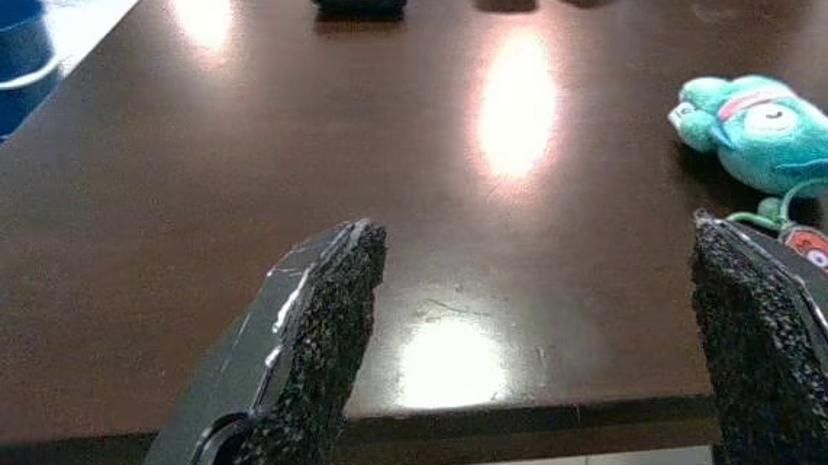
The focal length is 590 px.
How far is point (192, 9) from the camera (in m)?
0.451
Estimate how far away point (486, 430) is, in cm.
19.9
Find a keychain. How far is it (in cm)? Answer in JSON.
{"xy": [780, 223], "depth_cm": 26.3}
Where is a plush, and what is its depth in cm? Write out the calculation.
Location: (775, 142)
Edges: (736, 177), (793, 93)
Size in the image = √((793 - 736)² + (177 - 93)²) = 102 px
Actual size ≈ 4.9 cm
Distance = focal length × actual size / size in the image = 590 × 4.9 / 102 = 28.3 cm
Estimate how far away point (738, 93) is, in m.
0.307
